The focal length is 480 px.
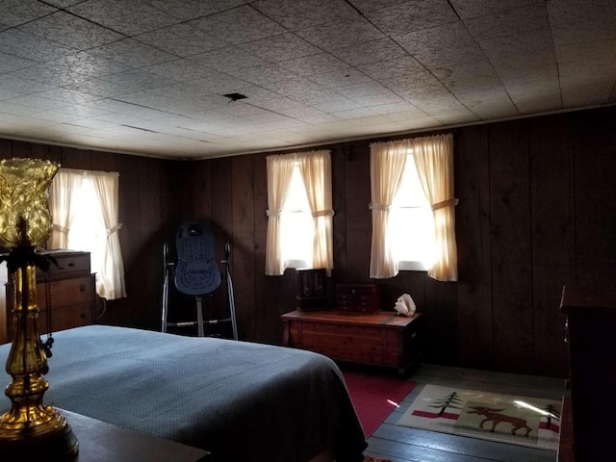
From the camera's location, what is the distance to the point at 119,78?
9.43 feet

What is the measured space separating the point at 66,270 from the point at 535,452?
159 inches

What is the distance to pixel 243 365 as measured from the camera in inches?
93.5

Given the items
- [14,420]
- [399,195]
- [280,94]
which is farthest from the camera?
[399,195]

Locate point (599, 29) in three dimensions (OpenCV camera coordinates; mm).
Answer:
(1413, -978, 2311)

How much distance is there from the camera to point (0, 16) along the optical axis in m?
2.01

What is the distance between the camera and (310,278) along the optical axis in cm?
505

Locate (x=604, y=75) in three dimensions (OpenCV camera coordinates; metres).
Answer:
(1.94, -1.02, 3.12)

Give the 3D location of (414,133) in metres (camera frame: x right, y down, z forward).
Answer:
(1.07, -0.98, 4.78)

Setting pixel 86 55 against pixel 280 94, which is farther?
pixel 280 94

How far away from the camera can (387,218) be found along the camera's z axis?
488 cm

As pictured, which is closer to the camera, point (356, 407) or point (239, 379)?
point (239, 379)

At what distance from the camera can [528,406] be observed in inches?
140

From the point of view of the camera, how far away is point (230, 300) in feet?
18.3

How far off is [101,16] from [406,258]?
143 inches

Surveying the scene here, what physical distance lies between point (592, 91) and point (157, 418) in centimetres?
365

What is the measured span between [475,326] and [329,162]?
2.25m

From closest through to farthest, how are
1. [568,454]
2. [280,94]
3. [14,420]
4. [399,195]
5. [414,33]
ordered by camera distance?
[14,420] → [568,454] → [414,33] → [280,94] → [399,195]

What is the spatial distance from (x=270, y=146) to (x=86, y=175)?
80.4 inches

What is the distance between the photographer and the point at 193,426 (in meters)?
1.72

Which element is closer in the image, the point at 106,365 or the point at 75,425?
the point at 75,425

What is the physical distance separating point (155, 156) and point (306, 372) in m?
4.40

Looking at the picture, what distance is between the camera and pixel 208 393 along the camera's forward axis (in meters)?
1.99
